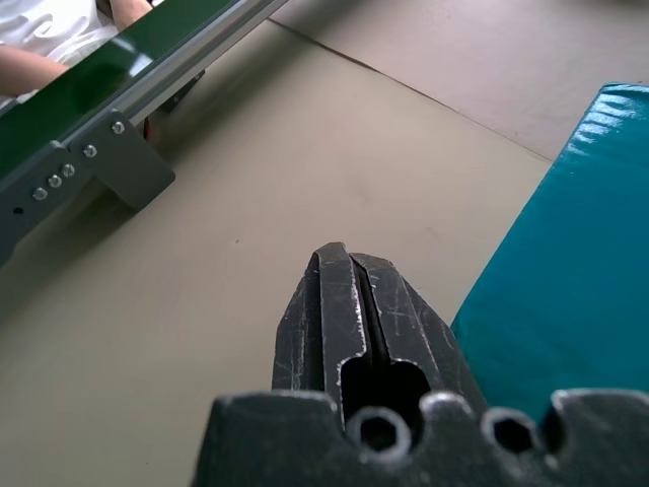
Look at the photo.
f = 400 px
Question: distance from the surface at column 74, row 167 to the surface at column 361, row 224?
(a) 9.0 centimeters (b) 35.9 centimeters (c) 4.5 centimeters (d) 18.0 centimeters
Answer: (d) 18.0 centimeters

Question: Which is nearer in depth, the surface at column 508, row 126 or the surface at column 196, row 164?
(a) the surface at column 196, row 164 (b) the surface at column 508, row 126
Answer: (b) the surface at column 508, row 126

Question: Check: the surface at column 361, row 224 nearer than 13 centimeters to camera?
(a) No (b) Yes
Answer: (a) No

Question: The surface at column 482, row 112 is how far from the camera?
(a) 12.9 centimeters (b) 24.0 centimeters
Answer: (b) 24.0 centimeters

